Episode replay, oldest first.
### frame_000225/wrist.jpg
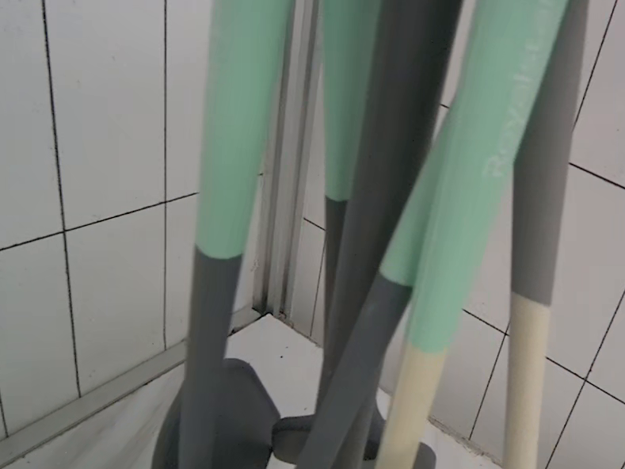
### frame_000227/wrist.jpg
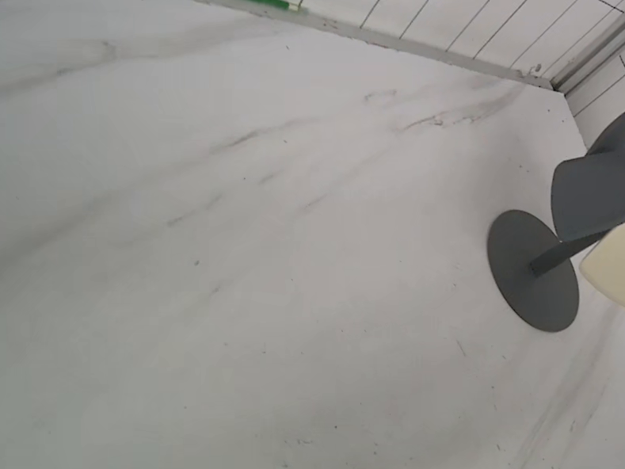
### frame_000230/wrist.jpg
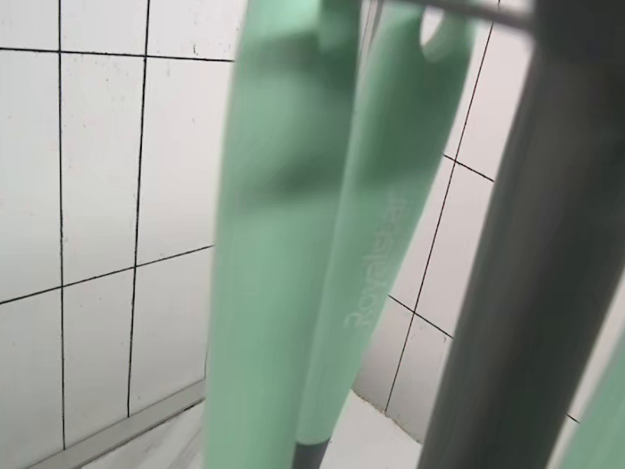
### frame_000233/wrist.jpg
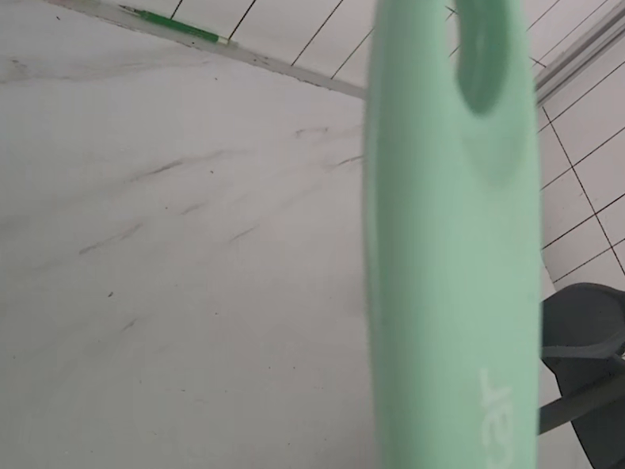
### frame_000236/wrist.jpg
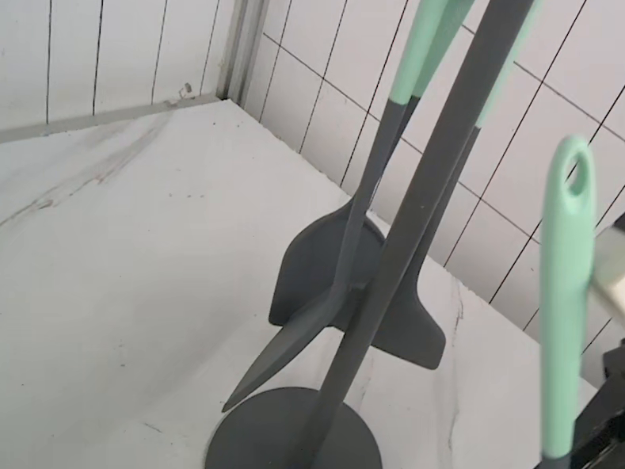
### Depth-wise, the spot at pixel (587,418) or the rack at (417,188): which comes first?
the spot at pixel (587,418)

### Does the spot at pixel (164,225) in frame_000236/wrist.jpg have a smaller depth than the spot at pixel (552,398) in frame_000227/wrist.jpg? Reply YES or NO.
NO

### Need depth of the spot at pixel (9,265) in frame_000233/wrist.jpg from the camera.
roughly 360 millimeters

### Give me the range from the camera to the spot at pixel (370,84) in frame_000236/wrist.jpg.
roughly 719 millimeters

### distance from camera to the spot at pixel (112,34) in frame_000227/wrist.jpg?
roughly 439 millimeters

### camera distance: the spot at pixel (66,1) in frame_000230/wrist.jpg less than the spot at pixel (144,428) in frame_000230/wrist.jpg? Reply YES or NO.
YES

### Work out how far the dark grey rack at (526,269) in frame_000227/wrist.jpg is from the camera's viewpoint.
roughly 548 millimeters

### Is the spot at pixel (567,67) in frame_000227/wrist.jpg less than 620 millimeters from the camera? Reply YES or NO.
NO

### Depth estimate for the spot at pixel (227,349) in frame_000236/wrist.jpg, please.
roughly 508 millimeters

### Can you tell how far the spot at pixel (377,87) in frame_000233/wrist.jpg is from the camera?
roughly 46 millimeters

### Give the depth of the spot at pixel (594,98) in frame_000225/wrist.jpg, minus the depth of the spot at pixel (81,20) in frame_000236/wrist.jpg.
-322 millimeters

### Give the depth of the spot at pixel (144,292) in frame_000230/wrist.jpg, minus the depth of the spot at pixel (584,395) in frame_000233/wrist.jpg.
153 millimeters

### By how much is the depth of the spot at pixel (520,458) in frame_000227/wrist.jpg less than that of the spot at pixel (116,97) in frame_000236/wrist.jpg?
322 millimeters

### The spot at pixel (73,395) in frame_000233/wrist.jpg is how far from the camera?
roughly 344 millimeters

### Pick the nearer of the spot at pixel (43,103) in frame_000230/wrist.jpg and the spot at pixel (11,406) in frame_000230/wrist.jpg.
the spot at pixel (43,103) in frame_000230/wrist.jpg

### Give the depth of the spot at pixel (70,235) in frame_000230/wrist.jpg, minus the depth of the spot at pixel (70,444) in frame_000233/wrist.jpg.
125 millimeters

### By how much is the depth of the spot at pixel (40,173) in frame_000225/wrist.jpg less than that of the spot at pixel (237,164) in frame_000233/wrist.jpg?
66 millimeters

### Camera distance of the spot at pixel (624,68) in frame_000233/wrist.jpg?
roughly 689 millimeters

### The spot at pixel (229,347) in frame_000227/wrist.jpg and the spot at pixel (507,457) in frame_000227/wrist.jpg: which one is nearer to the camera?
the spot at pixel (229,347) in frame_000227/wrist.jpg

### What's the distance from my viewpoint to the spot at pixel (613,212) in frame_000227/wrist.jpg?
roughly 412 millimeters

